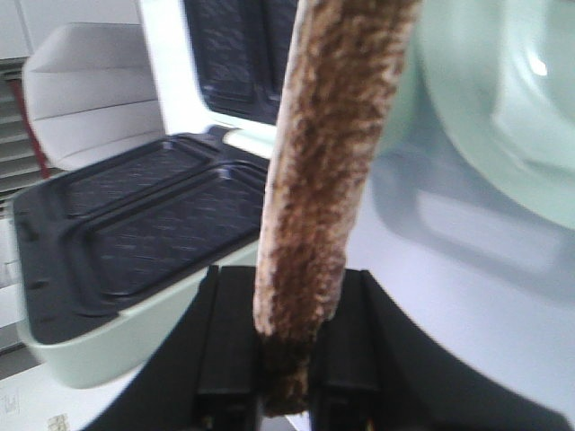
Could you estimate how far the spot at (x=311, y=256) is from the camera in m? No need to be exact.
Estimated at 0.08 m.
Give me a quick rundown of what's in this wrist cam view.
The black gripper at the bottom is holding a long brown item that looks like a slice of bread, seen edge-on. Behind it on the left is a pale green appliance with black panels, tilted in the frame. A pale green rounded dish sits at the upper right on a light surface.
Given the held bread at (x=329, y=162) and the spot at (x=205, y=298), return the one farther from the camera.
The spot at (x=205, y=298), I'd say.
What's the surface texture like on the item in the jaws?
It's mottled brown with a rough, lighter, floury-looking edge.
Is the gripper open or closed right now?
Closed on an item
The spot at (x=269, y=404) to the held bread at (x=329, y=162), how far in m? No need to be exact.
Close to 0.06 m.
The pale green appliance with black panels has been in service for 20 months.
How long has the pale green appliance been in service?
20 months
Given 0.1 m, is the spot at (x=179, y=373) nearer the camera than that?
Yes
